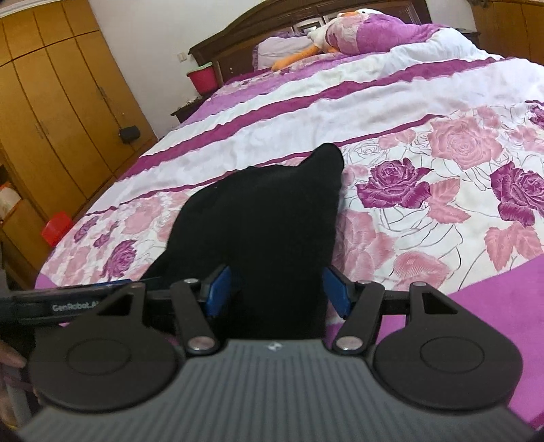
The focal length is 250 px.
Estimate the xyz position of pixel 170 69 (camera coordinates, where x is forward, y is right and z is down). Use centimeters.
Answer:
(208.6, -104.7, -139.7)

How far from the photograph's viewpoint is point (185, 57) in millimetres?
2000

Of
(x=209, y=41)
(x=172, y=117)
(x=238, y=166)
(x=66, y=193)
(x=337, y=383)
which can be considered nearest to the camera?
(x=337, y=383)

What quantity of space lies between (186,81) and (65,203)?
160.0 cm

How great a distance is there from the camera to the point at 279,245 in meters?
0.190

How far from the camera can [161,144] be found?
1062 mm

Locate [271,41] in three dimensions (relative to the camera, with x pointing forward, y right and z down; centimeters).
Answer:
(167.5, -3.2, -132.2)

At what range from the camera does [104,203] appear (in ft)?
2.333

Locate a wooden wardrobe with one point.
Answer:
(51, 112)

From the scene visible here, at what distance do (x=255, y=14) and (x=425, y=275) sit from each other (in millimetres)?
2229

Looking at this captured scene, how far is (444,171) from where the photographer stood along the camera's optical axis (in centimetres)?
23.7

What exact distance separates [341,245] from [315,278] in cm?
7.2

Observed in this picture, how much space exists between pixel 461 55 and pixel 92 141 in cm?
259.8

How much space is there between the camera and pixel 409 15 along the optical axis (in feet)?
4.381

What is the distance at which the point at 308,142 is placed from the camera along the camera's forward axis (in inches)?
16.51

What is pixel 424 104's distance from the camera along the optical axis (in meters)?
0.339

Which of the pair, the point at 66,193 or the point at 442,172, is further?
the point at 66,193
